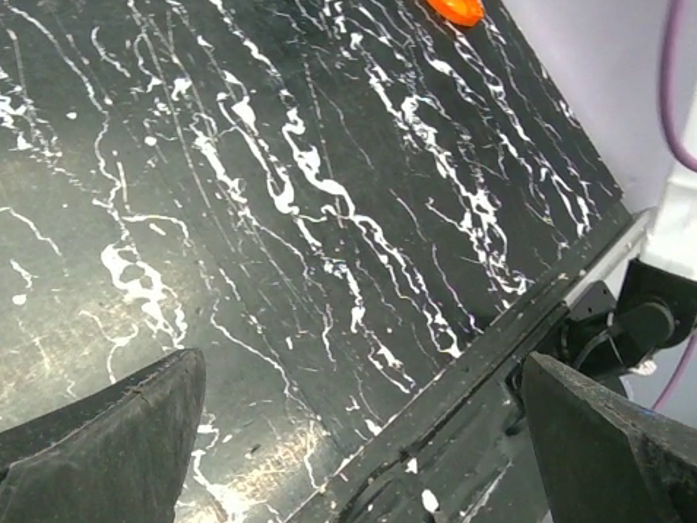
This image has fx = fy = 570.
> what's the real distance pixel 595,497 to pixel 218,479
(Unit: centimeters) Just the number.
28.1
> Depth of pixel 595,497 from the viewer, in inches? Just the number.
4.0
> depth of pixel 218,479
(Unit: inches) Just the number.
13.3
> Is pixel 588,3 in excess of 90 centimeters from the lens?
No.
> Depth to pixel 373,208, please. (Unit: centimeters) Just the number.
47.8
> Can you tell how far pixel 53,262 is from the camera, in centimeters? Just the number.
33.6
